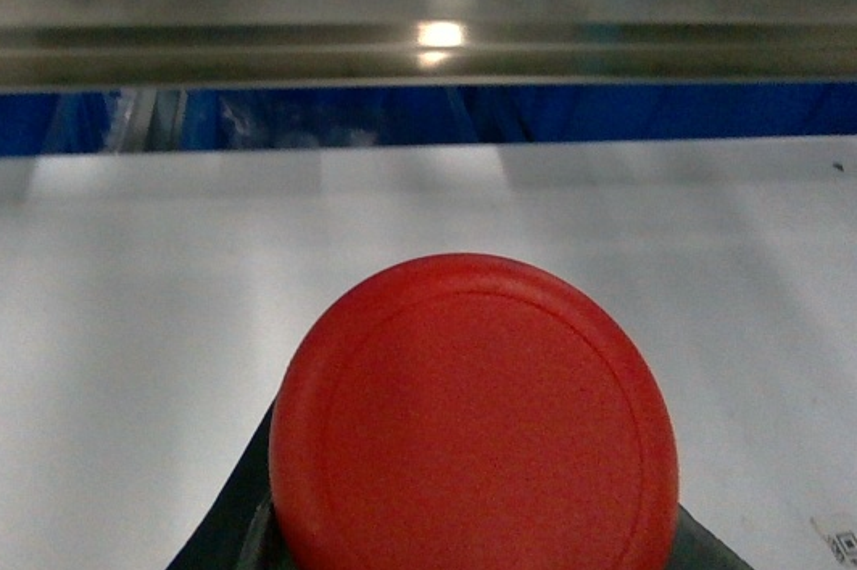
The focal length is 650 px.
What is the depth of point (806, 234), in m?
0.36
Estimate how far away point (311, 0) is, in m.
0.26
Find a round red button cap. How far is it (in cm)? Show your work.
Pixel: (472, 440)
Edges: (273, 429), (670, 429)
Apparent size = 670 - 273 = 397 px
True size ~ 3.9 cm
Depth = focal length * true size / apparent size = 650 * 3.9 / 397 = 6.4 cm
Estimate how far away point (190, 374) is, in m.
0.29
